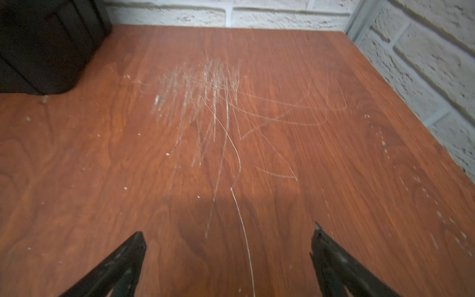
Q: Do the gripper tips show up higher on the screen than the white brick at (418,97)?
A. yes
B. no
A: B
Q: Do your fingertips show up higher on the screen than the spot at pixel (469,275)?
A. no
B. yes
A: B
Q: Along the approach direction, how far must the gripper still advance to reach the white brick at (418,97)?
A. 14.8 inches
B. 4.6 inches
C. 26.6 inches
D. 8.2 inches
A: D
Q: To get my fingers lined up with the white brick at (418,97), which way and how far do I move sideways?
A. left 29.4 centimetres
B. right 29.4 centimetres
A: B
